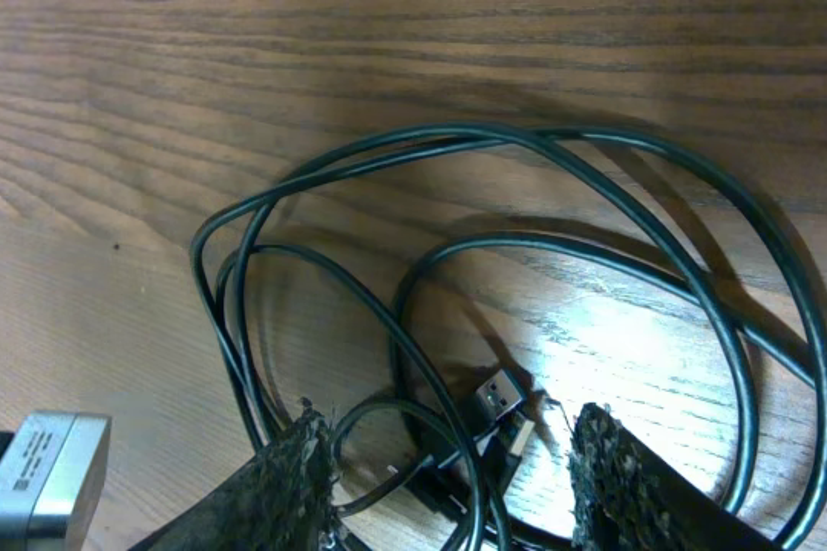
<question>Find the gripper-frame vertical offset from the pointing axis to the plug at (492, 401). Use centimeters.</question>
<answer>down: 3.7</answer>
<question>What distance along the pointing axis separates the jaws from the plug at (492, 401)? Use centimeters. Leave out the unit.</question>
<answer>6.1</answer>
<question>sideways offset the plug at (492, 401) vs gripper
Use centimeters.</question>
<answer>right: 1.6</answer>
